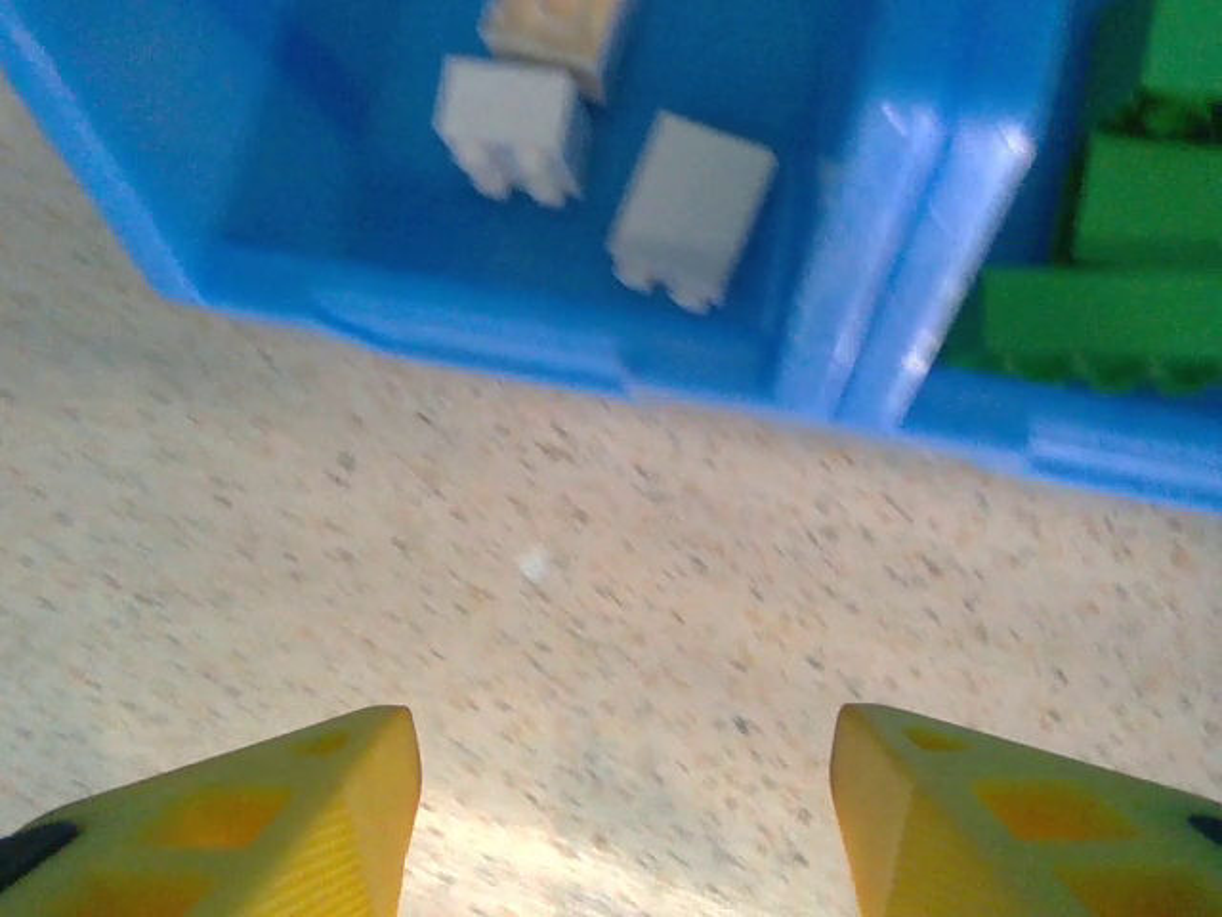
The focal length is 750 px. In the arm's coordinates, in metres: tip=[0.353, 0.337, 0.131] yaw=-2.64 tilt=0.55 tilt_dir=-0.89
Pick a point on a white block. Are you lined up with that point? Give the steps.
White block: at (694, 199)
Spot straight below the gripper: (668, 622)
Offset right in the picture ≈ 0.009 m
Offset up in the picture ≈ 0.110 m
Picture right, in the arm's axes = (cos(yaw), sin(yaw)) = (cos(-2.64), sin(-2.64)) = (-0.877, -0.481)
Picture up, in the arm's axes = (-sin(yaw), cos(yaw)) = (0.481, -0.877)
Move = offset right × picture right + offset up × picture up = 0.009 × (-0.877, -0.481) + 0.110 × (0.481, -0.877) = (0.045, -0.101) m
New position = tip + move = (0.353, 0.337) + (0.045, -0.101) = (0.398, 0.236) m
Distance to move = √(0.045² + (-0.101)²) = 0.111 m
Lined up (within 0.02 m)? 0.111 ≥ 0.02, so no
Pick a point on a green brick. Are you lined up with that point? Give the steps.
Green brick: at (1152, 195)
Spot straight below the gripper: (668, 622)
Offset right in the picture ≈ 0.117 m
Offset up in the picture ≈ 0.103 m
Picture right, in the arm's axes = (cos(yaw), sin(yaw)) = (cos(-2.64), sin(-2.64)) = (-0.877, -0.481)
Picture up, in the arm's axes = (-sin(yaw), cos(yaw)) = (0.481, -0.877)
Move = offset right × picture right + offset up × picture up = 0.117 × (-0.877, -0.481) + 0.103 × (0.481, -0.877) = (-0.053, -0.147) m
New position = tip + move = (0.353, 0.337) + (-0.053, -0.147) = (0.300, 0.190) m
Distance to move = √((-0.053)² + (-0.147)²) = 0.156 m
Lined up (within 0.02 m)? 0.156 ≥ 0.02, so no
